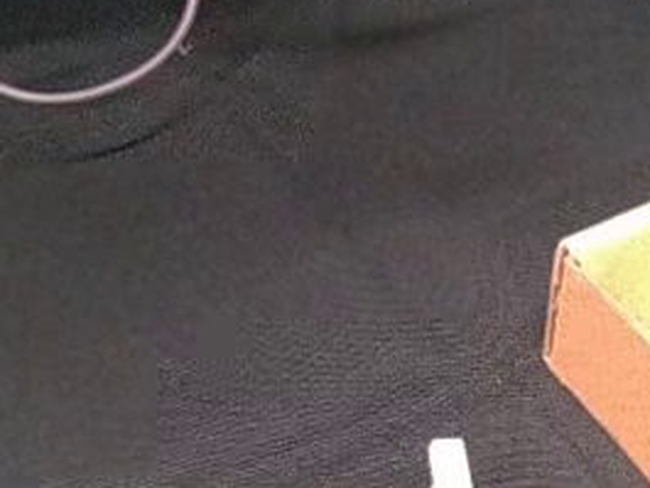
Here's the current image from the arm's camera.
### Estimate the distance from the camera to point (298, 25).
Point (298, 25) lies at roughly 36.3 centimetres from the camera.

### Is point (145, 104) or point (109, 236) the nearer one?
When point (145, 104) and point (109, 236) are compared by distance to the camera, the closer is point (109, 236).

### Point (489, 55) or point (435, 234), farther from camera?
When point (489, 55) and point (435, 234) are compared by camera distance, the farther is point (489, 55).

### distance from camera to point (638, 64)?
Along the camera's viewing axis, point (638, 64) is 33.8 centimetres out.

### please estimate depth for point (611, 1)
The scene depth at point (611, 1) is 36.8 centimetres.

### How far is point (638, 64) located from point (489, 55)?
The vector from point (638, 64) to point (489, 55) has a length of 5.1 centimetres.

